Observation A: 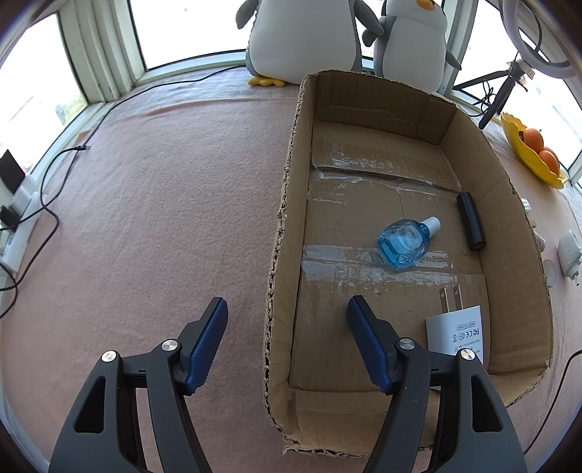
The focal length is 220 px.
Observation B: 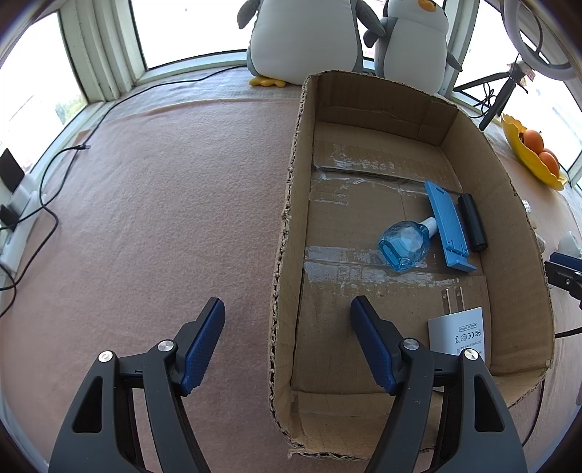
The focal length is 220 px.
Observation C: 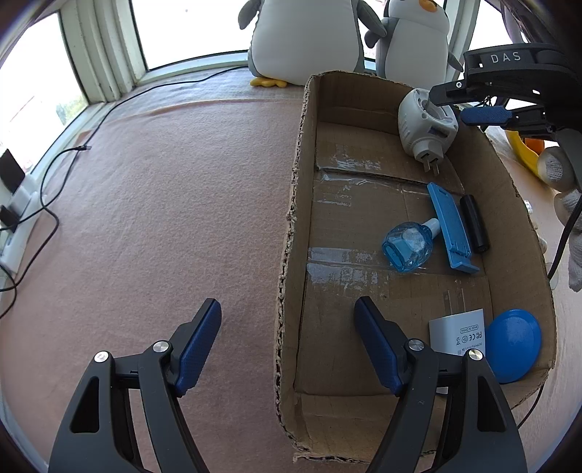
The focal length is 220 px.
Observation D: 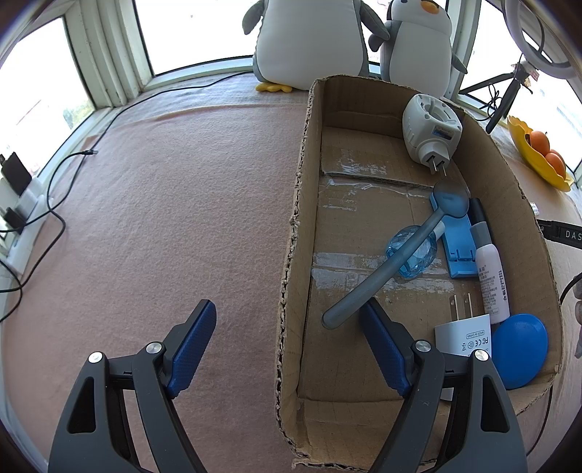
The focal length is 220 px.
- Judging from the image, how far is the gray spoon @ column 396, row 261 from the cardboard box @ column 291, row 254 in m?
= 0.070
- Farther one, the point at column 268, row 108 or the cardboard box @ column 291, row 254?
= point at column 268, row 108
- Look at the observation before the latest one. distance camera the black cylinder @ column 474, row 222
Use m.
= 0.137
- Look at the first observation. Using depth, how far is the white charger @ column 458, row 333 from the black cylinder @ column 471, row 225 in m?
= 0.098
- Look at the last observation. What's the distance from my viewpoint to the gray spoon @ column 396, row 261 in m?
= 0.112
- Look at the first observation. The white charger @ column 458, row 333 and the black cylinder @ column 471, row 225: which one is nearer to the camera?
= white charger
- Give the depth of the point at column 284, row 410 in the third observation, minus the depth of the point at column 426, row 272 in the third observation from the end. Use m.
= -0.077
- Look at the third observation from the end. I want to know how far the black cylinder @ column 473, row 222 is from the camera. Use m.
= 0.138
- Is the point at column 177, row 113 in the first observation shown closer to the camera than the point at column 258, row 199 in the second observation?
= no
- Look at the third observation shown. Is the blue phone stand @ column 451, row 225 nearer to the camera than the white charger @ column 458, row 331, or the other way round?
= white charger
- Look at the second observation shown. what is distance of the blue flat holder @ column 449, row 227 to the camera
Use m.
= 0.136
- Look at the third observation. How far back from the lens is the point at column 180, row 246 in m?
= 0.146
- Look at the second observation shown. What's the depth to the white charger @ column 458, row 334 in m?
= 0.088
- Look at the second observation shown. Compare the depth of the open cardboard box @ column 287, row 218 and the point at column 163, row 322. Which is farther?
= point at column 163, row 322
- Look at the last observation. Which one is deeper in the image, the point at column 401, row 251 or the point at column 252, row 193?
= point at column 252, row 193
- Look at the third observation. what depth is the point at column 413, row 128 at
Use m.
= 0.149
